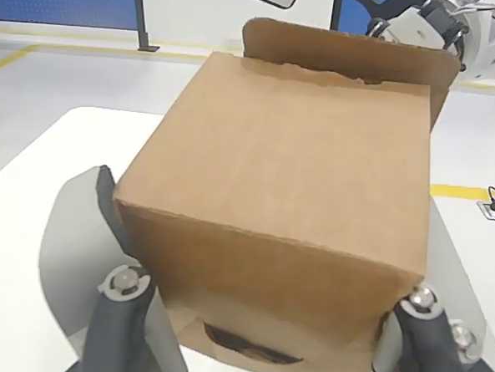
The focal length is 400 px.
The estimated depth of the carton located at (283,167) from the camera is 0.102 m.
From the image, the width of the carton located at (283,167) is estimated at 0.075 m.
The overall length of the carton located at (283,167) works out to 0.114 m.
